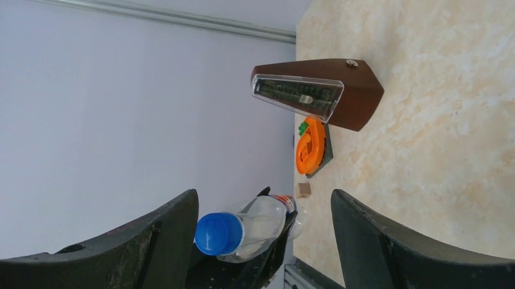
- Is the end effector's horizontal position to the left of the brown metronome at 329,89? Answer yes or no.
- yes
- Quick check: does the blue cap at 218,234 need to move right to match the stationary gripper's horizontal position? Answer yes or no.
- yes
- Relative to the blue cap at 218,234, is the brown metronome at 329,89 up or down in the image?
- up
